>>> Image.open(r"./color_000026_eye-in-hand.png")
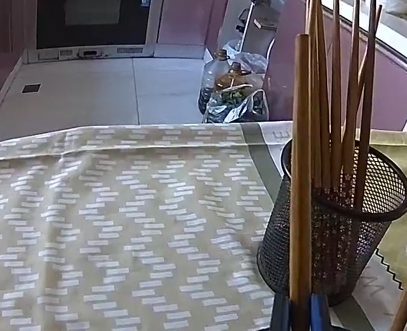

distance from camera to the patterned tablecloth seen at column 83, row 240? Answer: 27.9 cm
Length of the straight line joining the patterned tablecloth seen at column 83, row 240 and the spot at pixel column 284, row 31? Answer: 130.2 cm
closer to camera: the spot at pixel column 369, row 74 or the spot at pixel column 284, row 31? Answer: The spot at pixel column 369, row 74
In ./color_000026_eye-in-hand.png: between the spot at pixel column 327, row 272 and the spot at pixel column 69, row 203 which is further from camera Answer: The spot at pixel column 69, row 203
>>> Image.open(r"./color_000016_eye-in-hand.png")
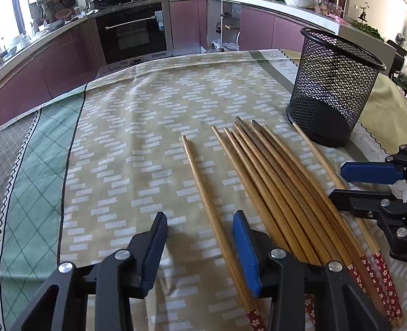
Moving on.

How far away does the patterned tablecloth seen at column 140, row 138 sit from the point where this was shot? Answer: 17.9 cm
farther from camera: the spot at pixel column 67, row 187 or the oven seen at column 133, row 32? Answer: The oven seen at column 133, row 32
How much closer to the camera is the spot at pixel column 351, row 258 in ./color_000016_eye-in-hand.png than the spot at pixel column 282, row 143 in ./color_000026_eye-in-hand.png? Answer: 31.2 cm
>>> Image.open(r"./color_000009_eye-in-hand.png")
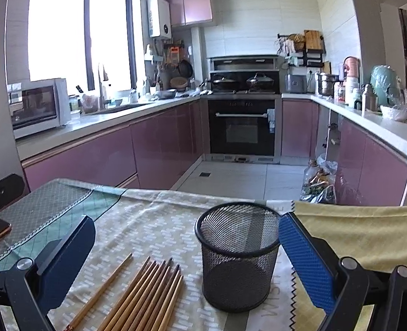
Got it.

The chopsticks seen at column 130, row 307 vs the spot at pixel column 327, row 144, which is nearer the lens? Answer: The chopsticks seen at column 130, row 307
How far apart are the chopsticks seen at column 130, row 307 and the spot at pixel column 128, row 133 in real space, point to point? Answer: 115.7 cm
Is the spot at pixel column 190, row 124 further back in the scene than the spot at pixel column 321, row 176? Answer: Yes
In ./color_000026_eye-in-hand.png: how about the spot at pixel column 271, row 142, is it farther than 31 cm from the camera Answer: Yes
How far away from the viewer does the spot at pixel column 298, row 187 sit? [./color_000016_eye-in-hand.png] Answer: 13.9 cm
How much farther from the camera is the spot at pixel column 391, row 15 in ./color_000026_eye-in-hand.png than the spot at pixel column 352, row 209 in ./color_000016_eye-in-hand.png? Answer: 88.6 cm
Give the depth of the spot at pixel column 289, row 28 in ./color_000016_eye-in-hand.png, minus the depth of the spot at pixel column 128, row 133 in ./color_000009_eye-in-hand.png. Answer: -54.6 cm
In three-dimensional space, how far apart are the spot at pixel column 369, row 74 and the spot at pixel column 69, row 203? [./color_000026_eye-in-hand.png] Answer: 26.2 cm
